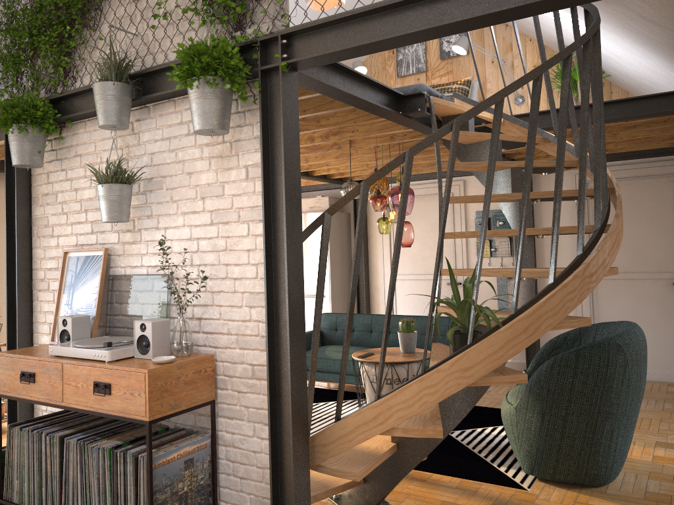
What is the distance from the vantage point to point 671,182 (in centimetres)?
607

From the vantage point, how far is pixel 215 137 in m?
3.06

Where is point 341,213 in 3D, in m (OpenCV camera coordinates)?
(0.07, -0.20, 7.92)

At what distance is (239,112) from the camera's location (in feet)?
9.78

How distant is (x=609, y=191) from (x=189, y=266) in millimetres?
2460

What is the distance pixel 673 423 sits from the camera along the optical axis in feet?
15.3

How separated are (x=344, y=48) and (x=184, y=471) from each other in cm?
213

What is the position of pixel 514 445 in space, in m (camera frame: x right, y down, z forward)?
(1.13, 1.39, 3.73)

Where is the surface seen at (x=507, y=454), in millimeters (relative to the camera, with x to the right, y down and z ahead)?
(1197, 1598, 4102)

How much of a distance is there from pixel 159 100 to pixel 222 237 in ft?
2.93

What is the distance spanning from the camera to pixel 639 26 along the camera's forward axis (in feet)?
12.1

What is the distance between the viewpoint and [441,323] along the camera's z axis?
585 cm

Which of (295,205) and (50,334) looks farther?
(50,334)

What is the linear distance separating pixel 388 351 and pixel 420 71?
406cm

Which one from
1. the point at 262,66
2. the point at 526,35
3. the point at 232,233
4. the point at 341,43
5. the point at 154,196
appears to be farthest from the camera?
the point at 526,35

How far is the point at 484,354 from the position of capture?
260 cm

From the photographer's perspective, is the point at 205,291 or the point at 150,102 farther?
the point at 150,102

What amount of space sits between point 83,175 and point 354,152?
272cm

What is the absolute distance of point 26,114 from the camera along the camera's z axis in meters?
3.55

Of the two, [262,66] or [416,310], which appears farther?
[416,310]

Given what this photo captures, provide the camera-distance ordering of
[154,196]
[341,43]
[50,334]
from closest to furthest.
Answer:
[341,43] → [154,196] → [50,334]

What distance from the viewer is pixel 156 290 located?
10.7ft

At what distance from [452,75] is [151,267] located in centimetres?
519
